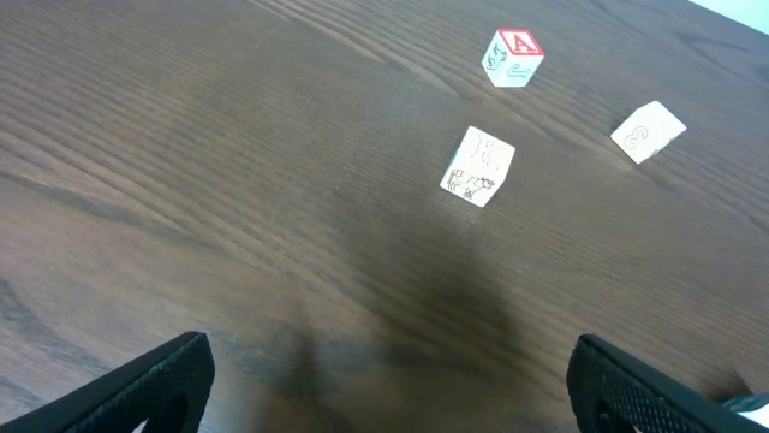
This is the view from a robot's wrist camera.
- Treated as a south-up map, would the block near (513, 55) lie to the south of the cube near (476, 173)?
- Yes.
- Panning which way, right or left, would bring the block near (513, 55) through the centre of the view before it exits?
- Right.
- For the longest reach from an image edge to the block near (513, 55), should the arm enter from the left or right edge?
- Left.
